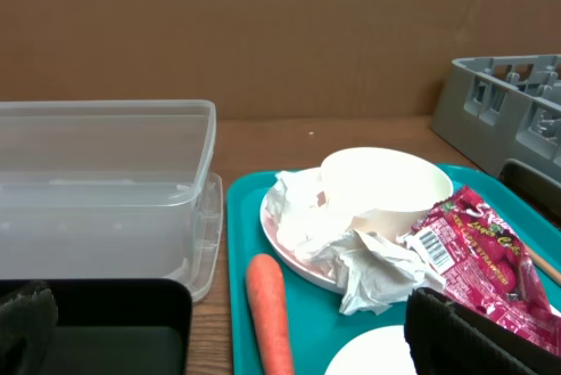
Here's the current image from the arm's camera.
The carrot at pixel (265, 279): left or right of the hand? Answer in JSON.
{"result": "right"}
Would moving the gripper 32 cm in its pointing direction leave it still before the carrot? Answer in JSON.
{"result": false}
